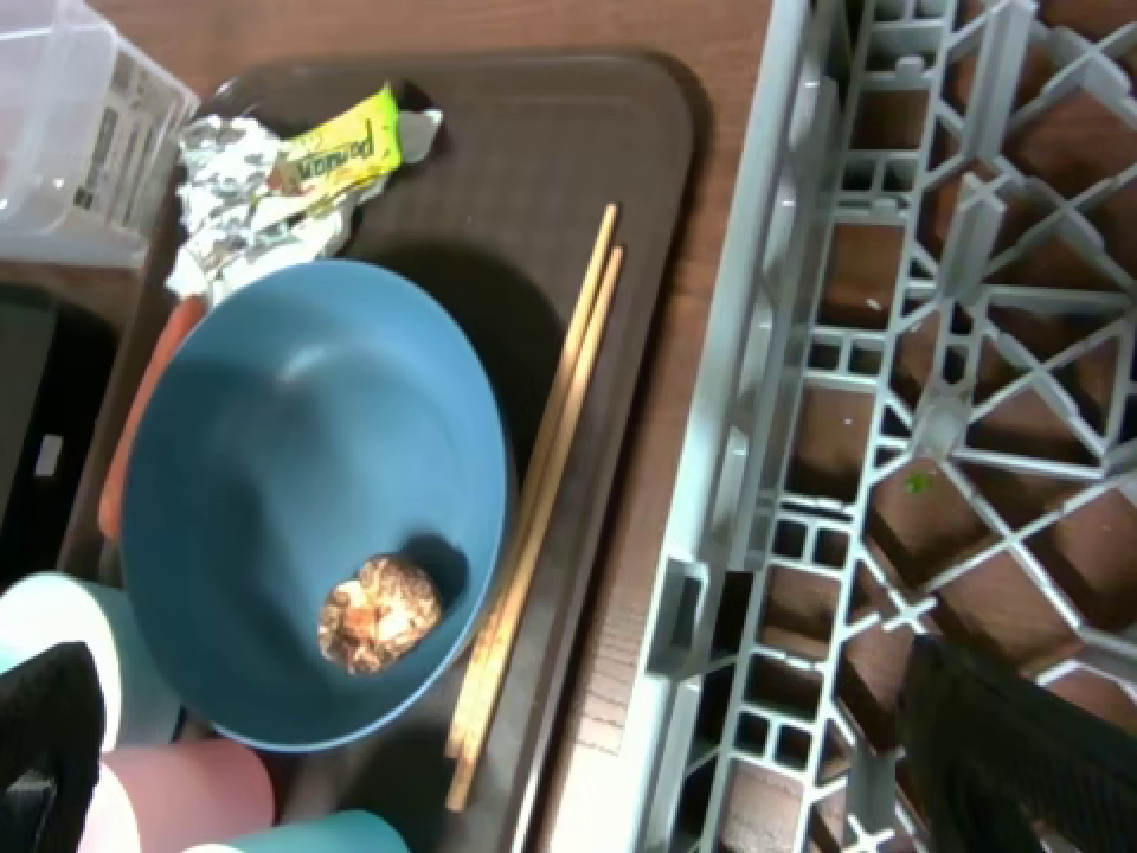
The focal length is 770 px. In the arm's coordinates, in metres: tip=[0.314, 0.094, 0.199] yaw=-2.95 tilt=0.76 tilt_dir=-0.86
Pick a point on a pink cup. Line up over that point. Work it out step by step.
Pink cup: at (181, 792)
Spot straight below the gripper: (752, 633)
Error right in the picture ≈ -0.221 m
Error up in the picture ≈ -0.066 m
Picture right, in the arm's axes = (cos(yaw), sin(yaw)) = (cos(-2.95), sin(-2.95)) = (-0.982, -0.190)
Picture up, in the arm's axes = (-sin(yaw), cos(yaw)) = (0.190, -0.982)
Move = error right × picture right + error up × picture up = -0.221 × (-0.982, -0.190) + (-0.066) × (0.190, -0.982) = (0.204, 0.107) m
Target = tip + move = (0.314, 0.094) + (0.204, 0.107) = (0.518, 0.201) m
Length of the move = √(0.204² + 0.107²) = 0.230 m
Lined up to begin with (within 0.02 m)? 0.230 ≥ 0.02, so no
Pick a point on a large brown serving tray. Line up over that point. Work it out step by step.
Large brown serving tray: at (567, 138)
Spot straight below the gripper: (752, 633)
Error right in the picture ≈ -0.069 m
Error up in the picture ≈ 0.214 m
Picture right, in the arm's axes = (cos(yaw), sin(yaw)) = (cos(-2.95), sin(-2.95)) = (-0.982, -0.190)
Picture up, in the arm's axes = (-sin(yaw), cos(yaw)) = (0.190, -0.982)
Move = error right × picture right + error up × picture up = -0.069 × (-0.982, -0.190) + 0.214 × (0.190, -0.982) = (0.108, -0.197) m
Target = tip + move = (0.314, 0.094) + (0.108, -0.197) = (0.422, -0.103) m
Length of the move = √(0.108² + (-0.197)²) = 0.225 m
Lined up to begin with (within 0.02 m)? 0.225 ≥ 0.02, so no
